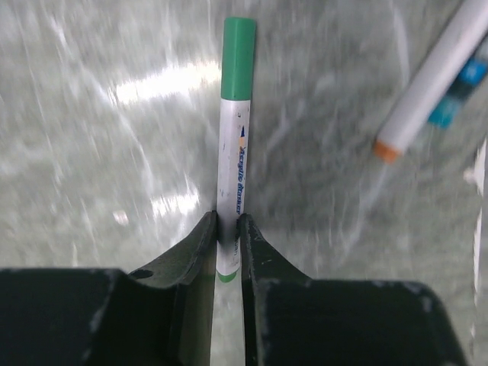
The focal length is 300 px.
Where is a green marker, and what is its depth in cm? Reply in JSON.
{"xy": [239, 30], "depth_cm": 11.1}
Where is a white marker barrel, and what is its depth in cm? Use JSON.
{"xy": [467, 28], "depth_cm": 11.1}
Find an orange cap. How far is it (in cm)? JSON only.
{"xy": [382, 150], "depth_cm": 13.0}
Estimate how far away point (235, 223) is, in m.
0.15
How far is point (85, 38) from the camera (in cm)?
12.4
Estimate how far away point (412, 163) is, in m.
0.14
